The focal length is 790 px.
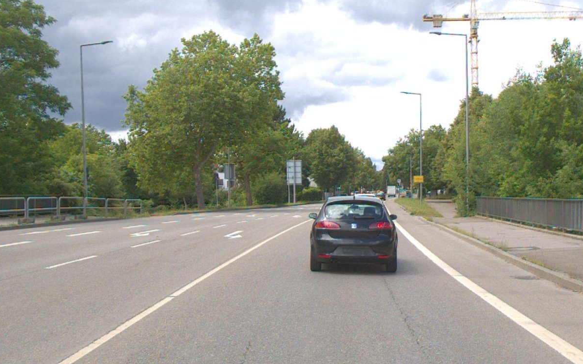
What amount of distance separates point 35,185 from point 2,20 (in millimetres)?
10048

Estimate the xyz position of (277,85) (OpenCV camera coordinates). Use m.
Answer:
(-1.20, -8.04, 68.83)

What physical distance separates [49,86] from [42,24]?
11.1ft

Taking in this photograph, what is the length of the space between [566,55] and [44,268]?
2954cm

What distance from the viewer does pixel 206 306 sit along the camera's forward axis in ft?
35.1

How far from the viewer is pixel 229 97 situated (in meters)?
63.3

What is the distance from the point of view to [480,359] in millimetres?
7209

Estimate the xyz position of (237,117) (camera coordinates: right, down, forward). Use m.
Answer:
(-4.44, -5.06, 65.05)

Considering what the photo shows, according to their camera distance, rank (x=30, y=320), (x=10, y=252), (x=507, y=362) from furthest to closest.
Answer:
(x=10, y=252)
(x=30, y=320)
(x=507, y=362)

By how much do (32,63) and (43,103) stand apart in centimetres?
322

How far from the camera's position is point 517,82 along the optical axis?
40.4m

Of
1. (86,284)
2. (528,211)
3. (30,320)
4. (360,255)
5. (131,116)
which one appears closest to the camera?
(30,320)

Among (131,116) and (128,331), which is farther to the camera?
(131,116)

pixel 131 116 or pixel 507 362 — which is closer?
pixel 507 362

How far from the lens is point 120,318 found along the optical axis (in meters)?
9.54

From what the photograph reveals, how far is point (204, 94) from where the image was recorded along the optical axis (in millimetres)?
64184

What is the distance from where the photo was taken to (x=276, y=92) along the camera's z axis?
69568mm

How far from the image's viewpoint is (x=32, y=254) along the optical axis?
61.8 ft

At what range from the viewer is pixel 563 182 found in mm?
32991

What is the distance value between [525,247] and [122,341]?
13.7 metres

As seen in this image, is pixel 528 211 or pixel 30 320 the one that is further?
pixel 528 211

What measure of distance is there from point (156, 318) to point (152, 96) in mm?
59077

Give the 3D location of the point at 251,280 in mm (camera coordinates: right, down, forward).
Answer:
(-694, 1636, 13718)
